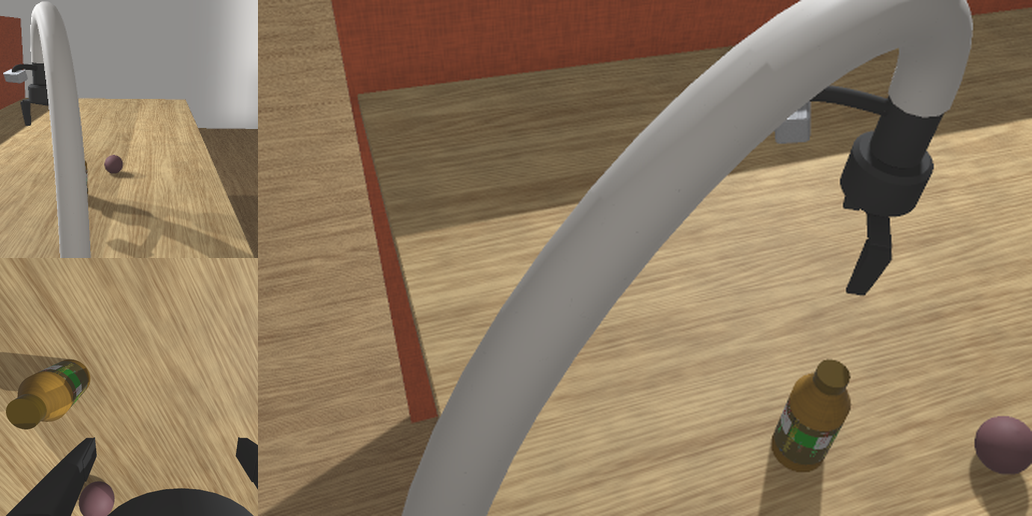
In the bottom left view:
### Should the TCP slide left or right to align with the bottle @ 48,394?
Left

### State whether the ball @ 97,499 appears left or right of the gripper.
Left

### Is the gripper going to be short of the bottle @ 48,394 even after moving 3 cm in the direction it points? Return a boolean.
True

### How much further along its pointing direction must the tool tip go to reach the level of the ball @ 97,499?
Roughly 11.4 cm

